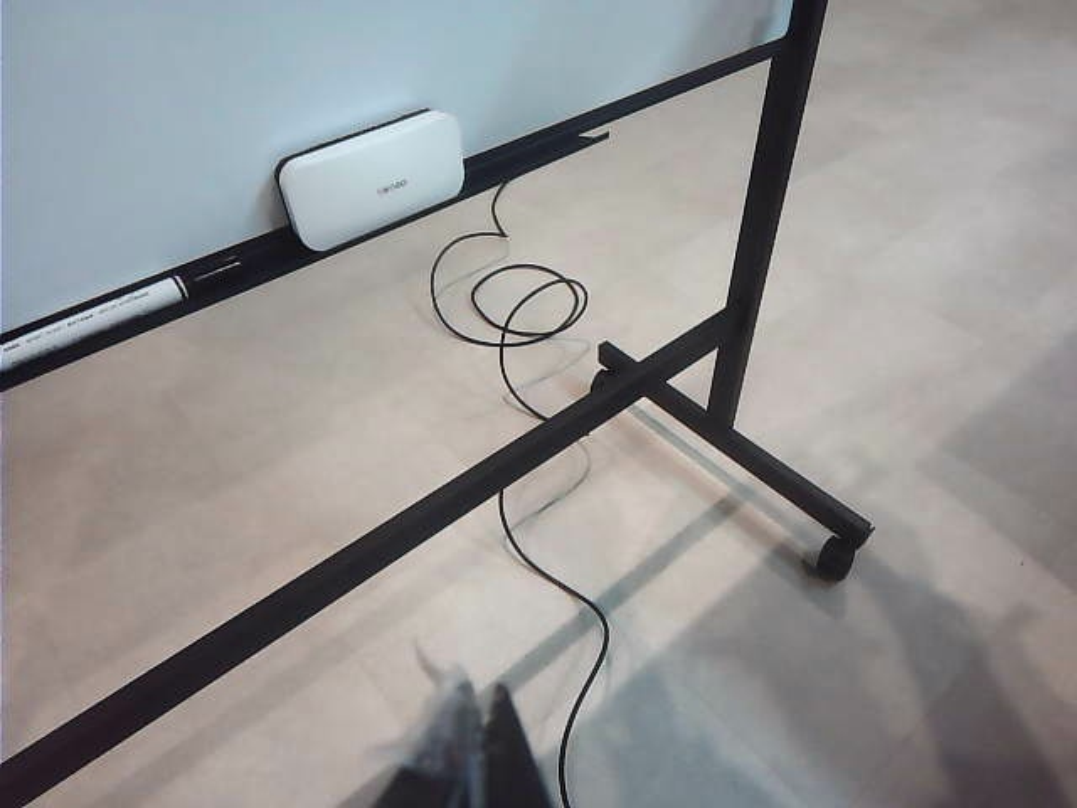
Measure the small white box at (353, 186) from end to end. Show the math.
Physical size ≈ 13.0 cm
Edge pixels: (286, 209), (462, 150)
Size in the image = √((462 - 286)² + (209 - 150)²) = 186 px
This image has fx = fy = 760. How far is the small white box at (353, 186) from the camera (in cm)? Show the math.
Distance = focal length · physical size / size in the image = 760 · 13.0 / 186 = 53.1 cm
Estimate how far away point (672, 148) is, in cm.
204.4
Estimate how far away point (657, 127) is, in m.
2.140
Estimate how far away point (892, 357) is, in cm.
142.7
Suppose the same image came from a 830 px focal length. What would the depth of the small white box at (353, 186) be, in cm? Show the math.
Distance = focal length · physical size / size in the image = 830 · 13.0 / 186 = 58.0 cm
